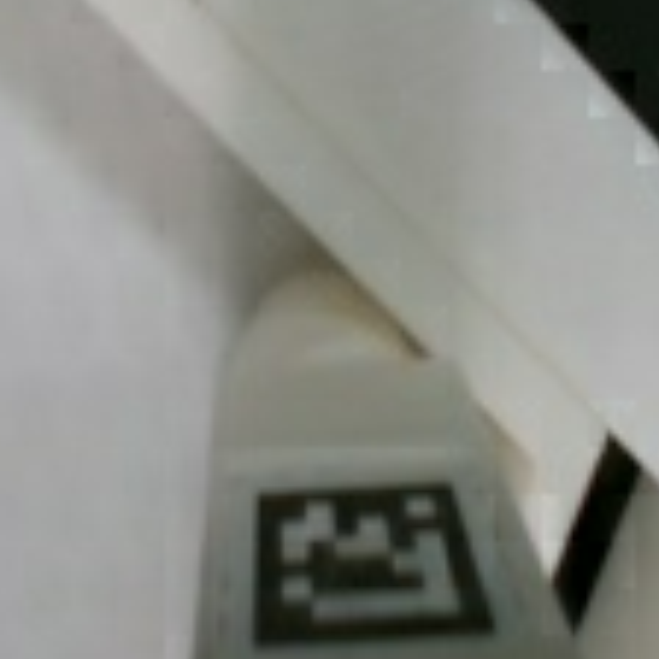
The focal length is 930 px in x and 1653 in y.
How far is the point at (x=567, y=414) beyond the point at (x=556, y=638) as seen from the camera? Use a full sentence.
From the viewpoint, the point at (x=567, y=414) is farther than the point at (x=556, y=638) by approximately 46 mm.
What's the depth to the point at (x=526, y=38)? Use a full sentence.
In this image, the depth of the point at (x=526, y=38) is roughly 113 mm.
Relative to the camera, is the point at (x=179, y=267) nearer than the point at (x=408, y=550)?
no
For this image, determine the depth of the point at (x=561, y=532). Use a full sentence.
The camera is separated from the point at (x=561, y=532) by 122 mm.
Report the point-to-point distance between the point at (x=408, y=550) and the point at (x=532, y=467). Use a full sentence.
The point at (x=408, y=550) and the point at (x=532, y=467) sit about 43 mm from each other.
